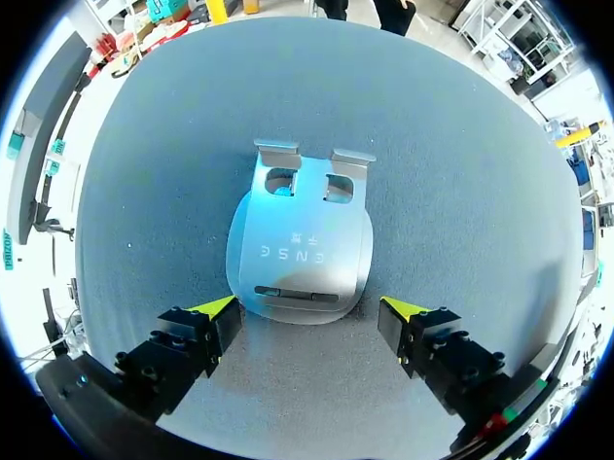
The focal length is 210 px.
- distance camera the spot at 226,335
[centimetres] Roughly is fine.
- 9 cm
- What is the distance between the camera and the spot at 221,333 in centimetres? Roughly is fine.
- 8 cm
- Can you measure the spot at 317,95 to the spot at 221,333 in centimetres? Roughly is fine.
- 16 cm
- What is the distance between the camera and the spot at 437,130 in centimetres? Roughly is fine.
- 13 cm
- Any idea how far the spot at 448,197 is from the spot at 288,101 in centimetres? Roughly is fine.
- 13 cm
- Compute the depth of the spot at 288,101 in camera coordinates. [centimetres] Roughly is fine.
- 12 cm
